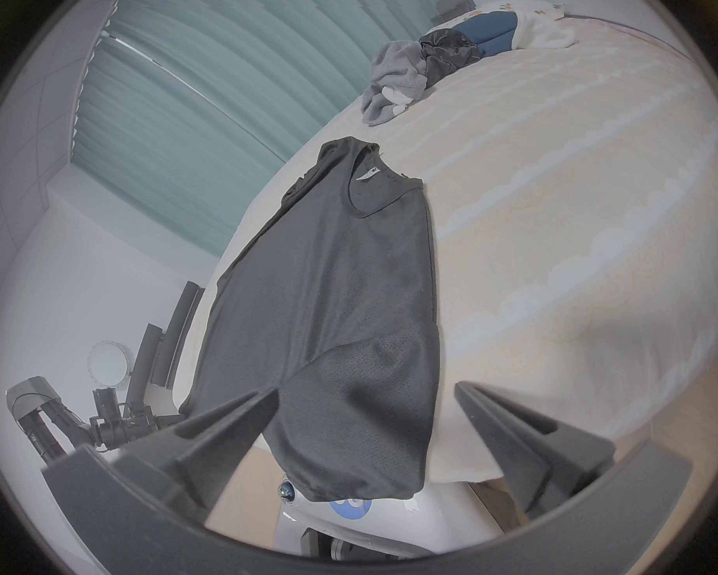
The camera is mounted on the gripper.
Q1. Say the depth of pixel (226, 182).
A1. Close to 1.59 meters.

Q2. Tell me the distance from the viewpoint to pixel (436, 432).
A2. Roughly 0.09 meters from the viewpoint.

Q3. Give the depth of pixel (455, 133) relative to the camera.
A3. That's 0.18 meters.

Q4. depth of pixel (185, 190) relative to pixel (210, 152), how much more
A4. Pixel (185, 190) is farther by 0.25 meters.

Q5. What's the depth to pixel (212, 261)?
A5. Depth: 2.30 meters.

Q6. How far does pixel (279, 302) lie from the point of view of this shot?
A6. Approximately 0.25 meters.

